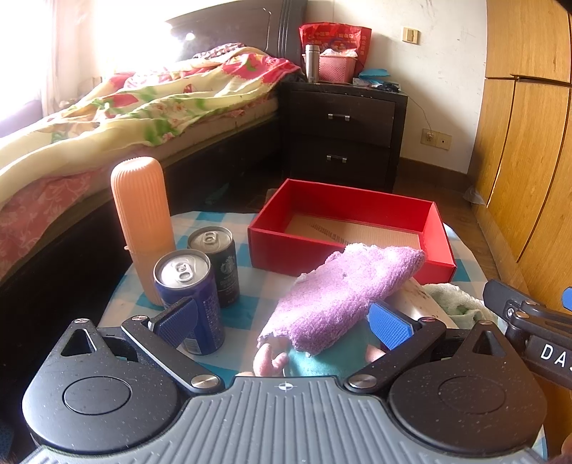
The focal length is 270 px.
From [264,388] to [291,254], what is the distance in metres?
0.302

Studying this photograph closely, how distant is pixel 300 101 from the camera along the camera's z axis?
103.3cm

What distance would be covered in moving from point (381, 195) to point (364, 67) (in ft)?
3.621

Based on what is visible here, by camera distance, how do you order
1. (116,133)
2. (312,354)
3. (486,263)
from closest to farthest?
(312,354) < (116,133) < (486,263)

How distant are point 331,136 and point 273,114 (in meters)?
0.269

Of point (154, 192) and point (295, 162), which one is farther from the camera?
point (295, 162)

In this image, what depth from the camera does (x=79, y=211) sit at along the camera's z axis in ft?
1.302

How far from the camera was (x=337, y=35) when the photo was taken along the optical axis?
105.0cm

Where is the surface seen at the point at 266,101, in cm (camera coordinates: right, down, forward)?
(-7.4, -57.0, 97.5)

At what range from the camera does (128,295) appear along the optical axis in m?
0.332

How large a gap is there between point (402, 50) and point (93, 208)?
4.871ft

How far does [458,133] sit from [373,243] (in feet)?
3.974

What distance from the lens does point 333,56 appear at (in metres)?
1.013

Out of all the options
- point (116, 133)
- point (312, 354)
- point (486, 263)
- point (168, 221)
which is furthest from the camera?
point (486, 263)

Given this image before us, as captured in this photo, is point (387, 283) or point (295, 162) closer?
point (387, 283)

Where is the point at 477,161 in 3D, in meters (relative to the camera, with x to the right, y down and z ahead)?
(0.988, -0.413, 1.071)

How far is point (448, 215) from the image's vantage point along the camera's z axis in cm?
107.1

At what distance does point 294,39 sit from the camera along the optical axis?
42.49 inches

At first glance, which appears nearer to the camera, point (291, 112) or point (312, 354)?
point (312, 354)

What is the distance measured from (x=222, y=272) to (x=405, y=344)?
0.796 ft

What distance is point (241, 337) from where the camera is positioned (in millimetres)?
295

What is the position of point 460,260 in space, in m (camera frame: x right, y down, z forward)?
(0.312, 0.032, 0.401)

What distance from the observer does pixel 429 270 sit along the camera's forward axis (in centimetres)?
30.4
